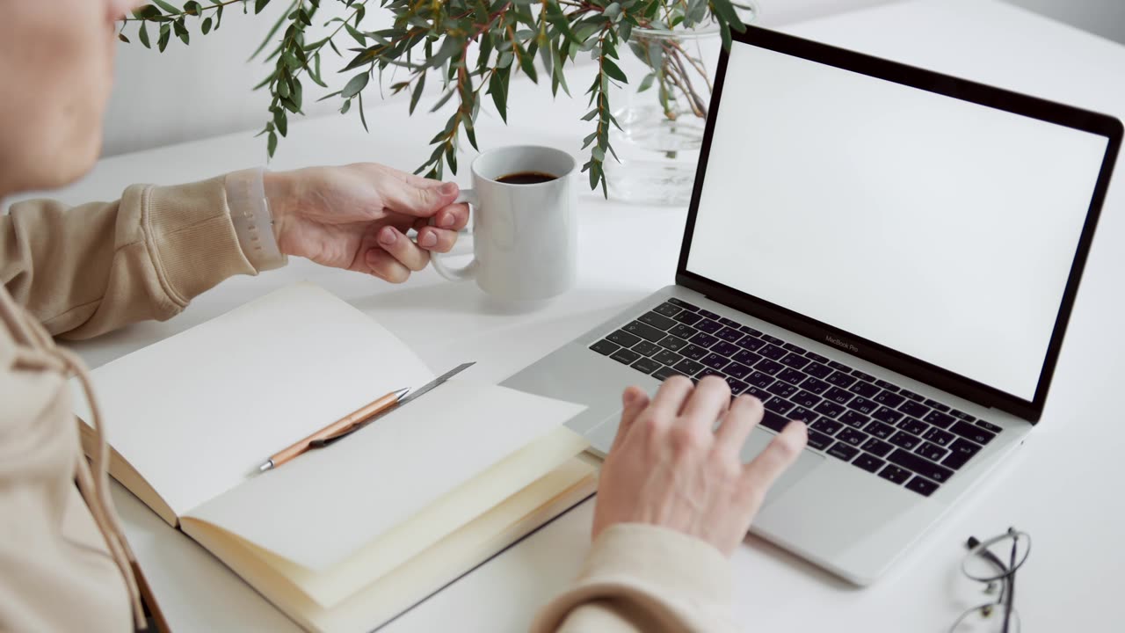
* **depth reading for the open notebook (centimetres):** 71.7
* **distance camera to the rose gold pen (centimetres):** 78.6
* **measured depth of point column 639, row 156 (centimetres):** 108.0
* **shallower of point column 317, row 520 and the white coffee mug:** point column 317, row 520
